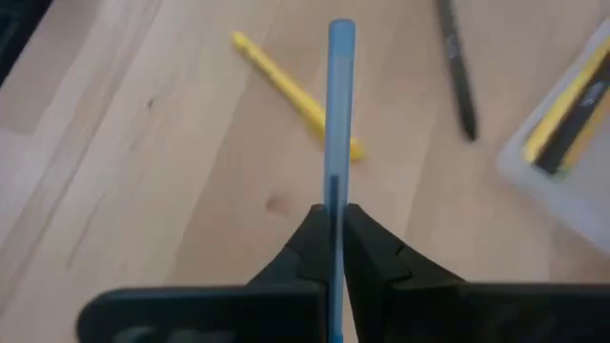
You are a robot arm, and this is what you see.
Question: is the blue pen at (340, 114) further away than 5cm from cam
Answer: Yes.

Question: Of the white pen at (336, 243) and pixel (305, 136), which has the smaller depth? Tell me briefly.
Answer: I can't tell, because I don't see any white pen.

